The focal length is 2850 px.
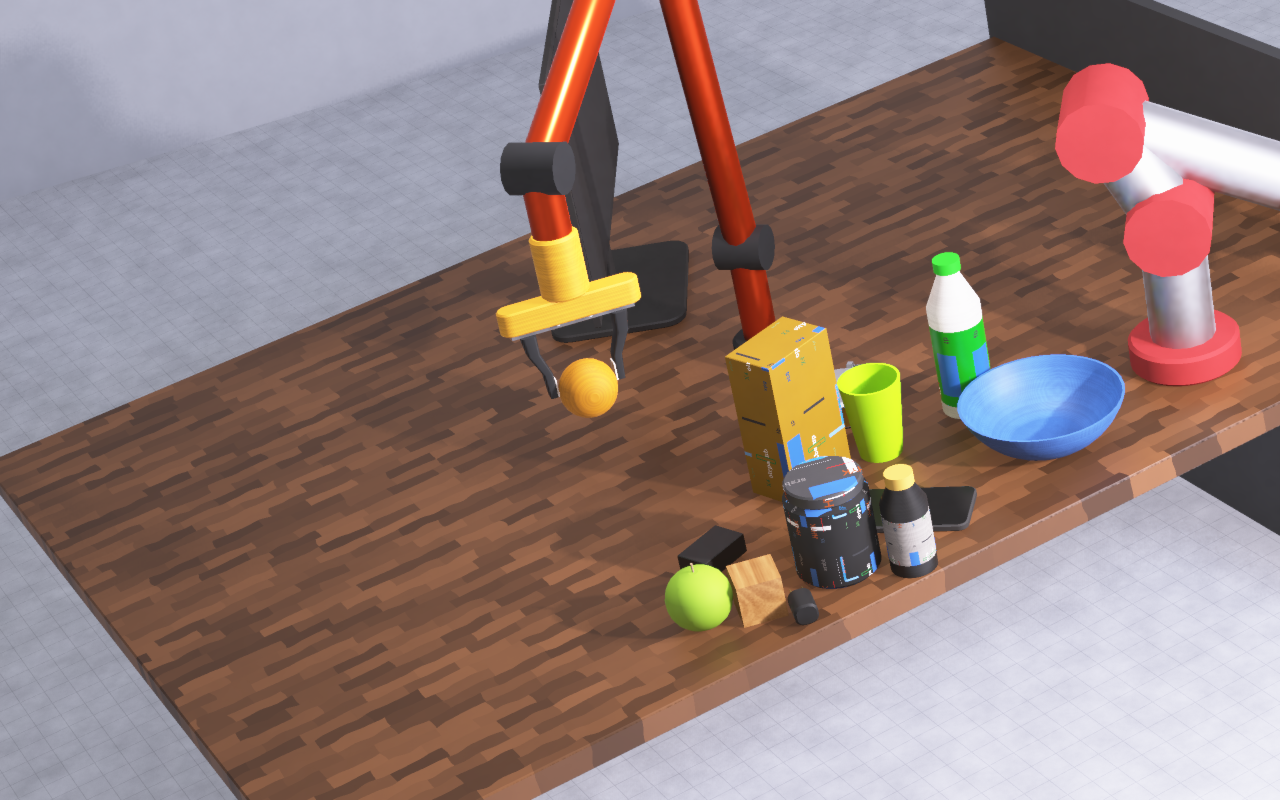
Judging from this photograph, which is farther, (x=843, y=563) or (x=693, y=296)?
(x=693, y=296)

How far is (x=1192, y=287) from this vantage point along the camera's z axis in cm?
310.8

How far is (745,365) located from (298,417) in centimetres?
70.5

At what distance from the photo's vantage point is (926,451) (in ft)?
10.273

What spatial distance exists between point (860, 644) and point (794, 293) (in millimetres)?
613

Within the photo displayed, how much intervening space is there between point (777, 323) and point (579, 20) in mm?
416

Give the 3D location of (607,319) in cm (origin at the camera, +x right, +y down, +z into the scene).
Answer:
(-4.0, -10.0, 352.7)

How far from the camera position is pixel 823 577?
2.923 meters

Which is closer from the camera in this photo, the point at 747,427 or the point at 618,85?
the point at 747,427

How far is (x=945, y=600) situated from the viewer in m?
3.944

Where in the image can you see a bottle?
(907,524)

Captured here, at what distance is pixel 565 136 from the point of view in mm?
2831

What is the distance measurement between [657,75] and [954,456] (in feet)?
8.970

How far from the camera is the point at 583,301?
2.872 meters

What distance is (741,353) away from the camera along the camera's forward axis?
9.976 feet

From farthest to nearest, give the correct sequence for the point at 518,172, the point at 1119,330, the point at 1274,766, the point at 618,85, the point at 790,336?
1. the point at 618,85
2. the point at 1274,766
3. the point at 1119,330
4. the point at 790,336
5. the point at 518,172

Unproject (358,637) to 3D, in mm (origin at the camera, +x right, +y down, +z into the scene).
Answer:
(-300, 253, 3033)

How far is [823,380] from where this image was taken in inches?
120.83
